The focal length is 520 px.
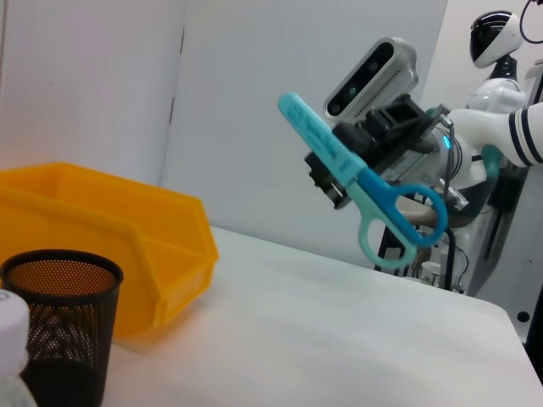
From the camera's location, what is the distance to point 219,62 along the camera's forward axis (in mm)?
860

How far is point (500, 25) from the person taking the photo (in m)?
1.918

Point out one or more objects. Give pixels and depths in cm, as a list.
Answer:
- dark visor (486, 34): 195.6 cm

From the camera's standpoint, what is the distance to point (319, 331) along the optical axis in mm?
591

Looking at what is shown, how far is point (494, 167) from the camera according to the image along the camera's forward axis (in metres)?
1.578

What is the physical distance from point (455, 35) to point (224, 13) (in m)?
1.783

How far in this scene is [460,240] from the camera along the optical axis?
6.341ft

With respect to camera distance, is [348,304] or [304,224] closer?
[348,304]

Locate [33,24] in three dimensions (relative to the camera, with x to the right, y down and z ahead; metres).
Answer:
(-0.233, -0.182, 0.523)

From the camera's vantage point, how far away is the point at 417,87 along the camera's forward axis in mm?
801

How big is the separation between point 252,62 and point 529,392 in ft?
1.984

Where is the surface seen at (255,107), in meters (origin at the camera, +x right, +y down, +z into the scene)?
(-0.016, -0.165, 0.864)

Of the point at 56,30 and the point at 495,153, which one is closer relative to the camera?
the point at 56,30

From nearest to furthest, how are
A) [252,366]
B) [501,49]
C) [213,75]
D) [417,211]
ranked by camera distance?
1. [252,366]
2. [213,75]
3. [417,211]
4. [501,49]

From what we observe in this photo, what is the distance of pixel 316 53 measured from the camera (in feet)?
2.697

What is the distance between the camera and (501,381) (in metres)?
0.564

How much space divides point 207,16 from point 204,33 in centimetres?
2.6

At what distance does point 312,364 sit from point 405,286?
327 mm
